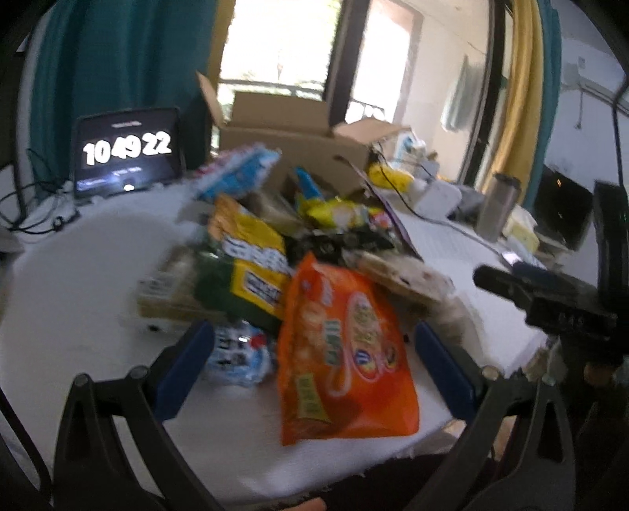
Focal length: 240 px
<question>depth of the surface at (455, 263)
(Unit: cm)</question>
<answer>Estimated at 35.9 cm.</answer>
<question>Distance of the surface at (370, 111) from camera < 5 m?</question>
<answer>yes</answer>
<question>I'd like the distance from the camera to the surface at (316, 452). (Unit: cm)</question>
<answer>About 11.5 cm.</answer>
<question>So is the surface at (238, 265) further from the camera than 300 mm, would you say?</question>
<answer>no</answer>
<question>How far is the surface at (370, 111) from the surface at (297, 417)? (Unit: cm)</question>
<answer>It comes to 256.9 cm.</answer>
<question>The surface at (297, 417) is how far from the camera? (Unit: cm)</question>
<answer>Looks like 11.6 cm.</answer>
